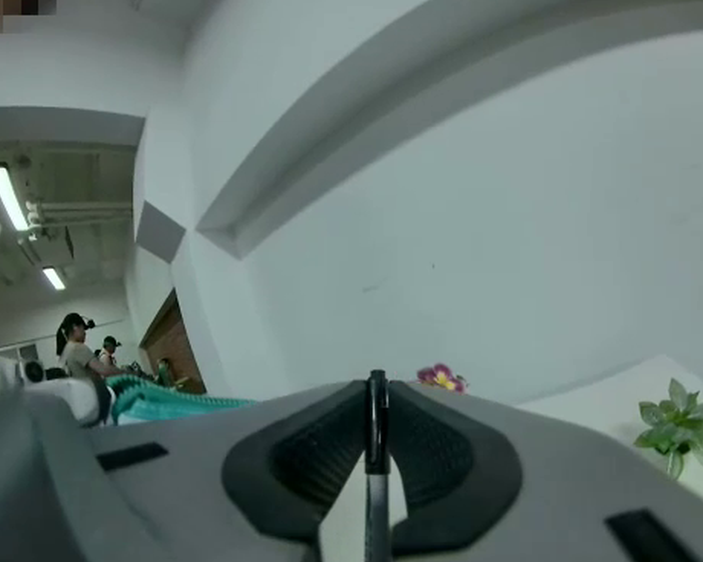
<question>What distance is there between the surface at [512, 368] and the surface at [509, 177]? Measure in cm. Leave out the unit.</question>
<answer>40.1</answer>
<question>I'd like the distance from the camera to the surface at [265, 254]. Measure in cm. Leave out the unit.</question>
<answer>83.7</answer>
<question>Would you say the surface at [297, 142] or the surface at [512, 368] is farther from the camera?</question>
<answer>surface at [297, 142]</answer>
